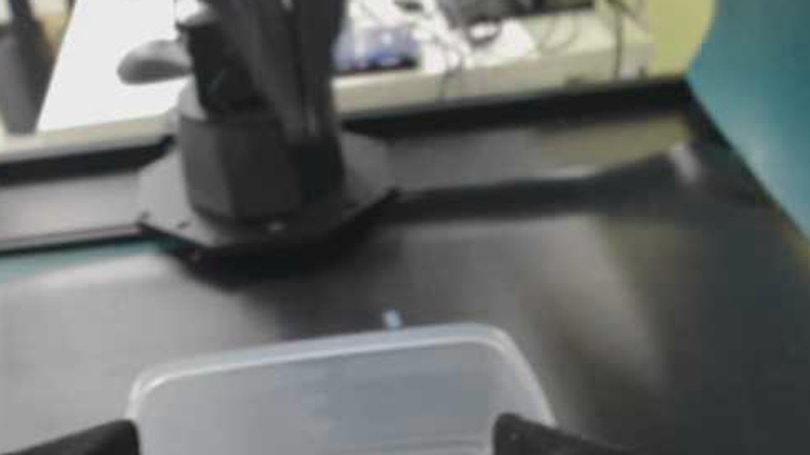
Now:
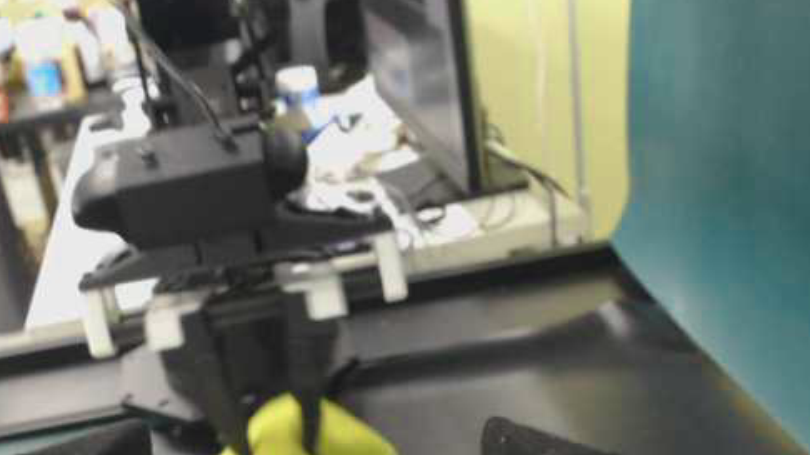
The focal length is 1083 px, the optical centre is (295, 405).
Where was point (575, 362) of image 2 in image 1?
[637, 210]
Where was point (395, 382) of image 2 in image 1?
[437, 219]
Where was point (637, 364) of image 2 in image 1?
[705, 217]
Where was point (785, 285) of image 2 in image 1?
out of view
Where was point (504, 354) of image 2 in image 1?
[558, 195]
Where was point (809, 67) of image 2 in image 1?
out of view
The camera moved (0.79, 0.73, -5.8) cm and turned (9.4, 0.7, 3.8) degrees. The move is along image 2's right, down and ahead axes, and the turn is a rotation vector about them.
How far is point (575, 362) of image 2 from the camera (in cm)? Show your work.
Same point in image 1: (637, 210)
Lens distortion: small
Without the rotation = (637, 210) rotated by (-9.4, -0.7, -3.8) degrees = (609, 369)
Disparity in x = 609 − 575 = 34 px
Pixels from centre = 609 − 295 = 314 px
Depth = (focal length × move right − pixels from centre × move ahead) / disparity = (1083 × 0.79 − 314 × (-5.8)) / 34 = (855.57 − (-1821.2)) / 34 = 2676.77 / 34 = 78.7 cm
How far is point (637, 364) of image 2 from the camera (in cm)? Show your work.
Same point in image 1: (705, 217)
Lens distortion: small
Without the rotation = (705, 217) rotated by (-9.4, -0.7, -3.8) degrees = (676, 371)
Disparity in x = 676 − 637 = 39 px
Pixels from centre = 676 − 295 = 381 px
Depth = (focal length × move right − pixels from centre × move ahead) / disparity = (1083 × 0.79 − 381 × (-5.8)) / 39 = (855.57 − (-2209.8)) / 39 = 3065.37 / 39 = 78.6 cm
